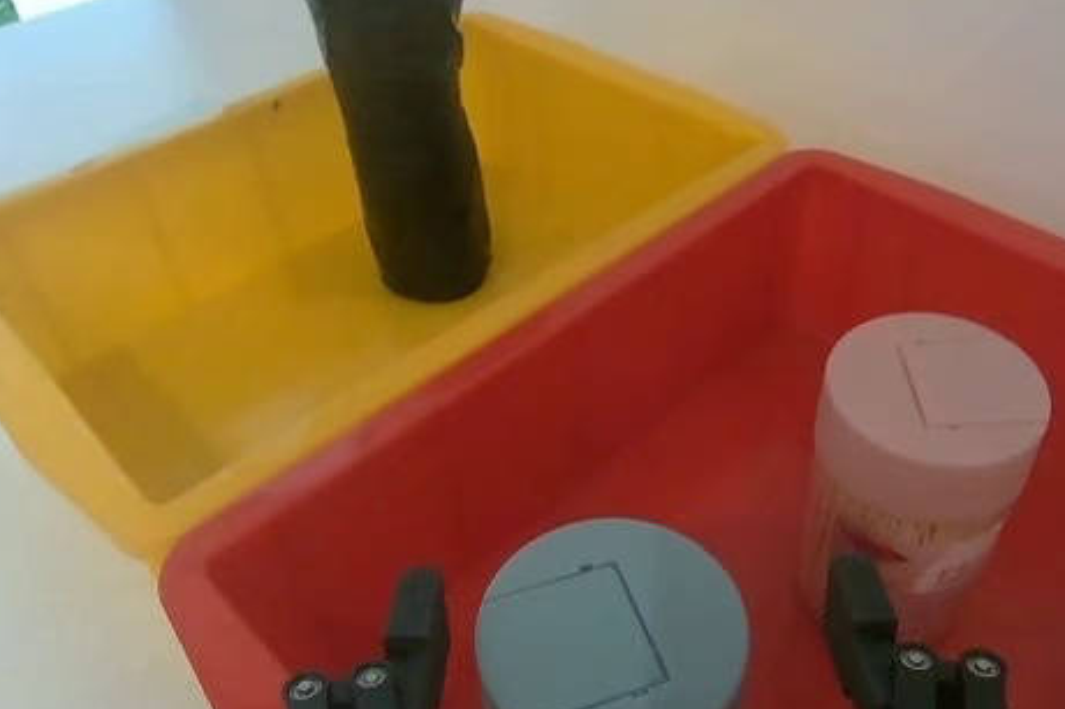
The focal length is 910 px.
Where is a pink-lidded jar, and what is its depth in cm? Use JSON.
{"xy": [922, 455], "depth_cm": 19.5}
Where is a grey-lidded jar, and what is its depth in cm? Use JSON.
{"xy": [612, 640], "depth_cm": 16.7}
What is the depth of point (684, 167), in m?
0.357
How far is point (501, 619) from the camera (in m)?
0.171
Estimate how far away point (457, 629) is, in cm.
25.9
